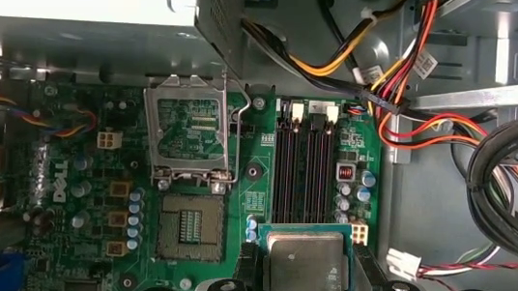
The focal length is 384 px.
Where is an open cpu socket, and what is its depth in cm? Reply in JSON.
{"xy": [193, 228], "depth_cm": 24.0}
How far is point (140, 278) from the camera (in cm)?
24.0
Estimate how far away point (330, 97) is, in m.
0.251
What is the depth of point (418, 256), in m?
0.260
